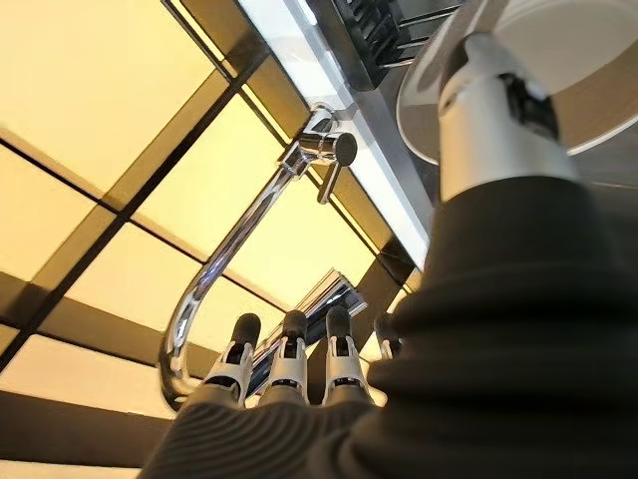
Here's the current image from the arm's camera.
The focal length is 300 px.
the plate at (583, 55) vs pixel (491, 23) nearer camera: plate at (583, 55)
